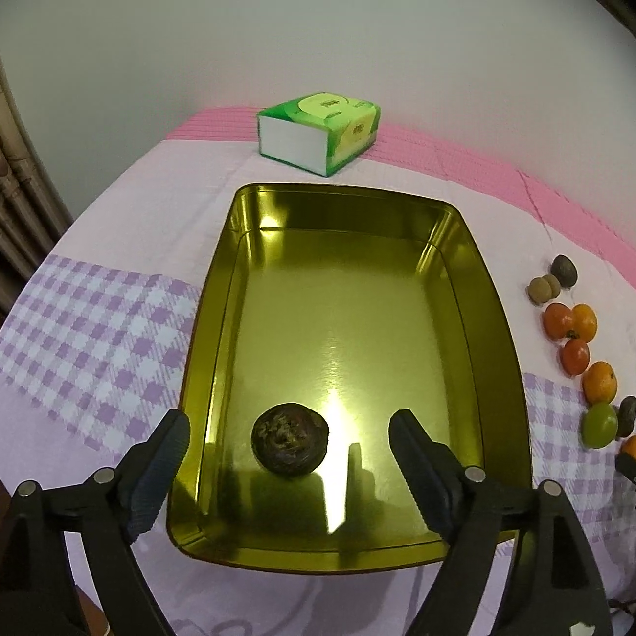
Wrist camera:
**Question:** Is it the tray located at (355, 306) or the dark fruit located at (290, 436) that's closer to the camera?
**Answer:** The dark fruit, I think.

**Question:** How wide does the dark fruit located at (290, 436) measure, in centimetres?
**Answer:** It measures about 3.9 cm.

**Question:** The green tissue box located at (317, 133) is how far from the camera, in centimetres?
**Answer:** 25.5 cm from the camera.

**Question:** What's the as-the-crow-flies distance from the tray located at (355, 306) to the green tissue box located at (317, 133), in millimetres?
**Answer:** 189 mm

